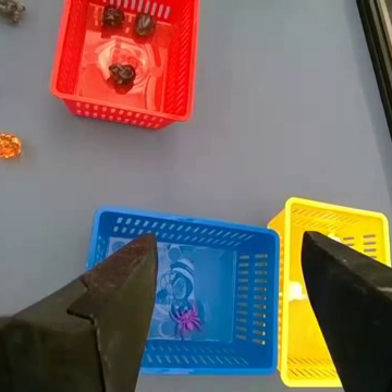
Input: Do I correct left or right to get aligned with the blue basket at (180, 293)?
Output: left
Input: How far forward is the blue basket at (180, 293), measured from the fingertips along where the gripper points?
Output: 170 mm
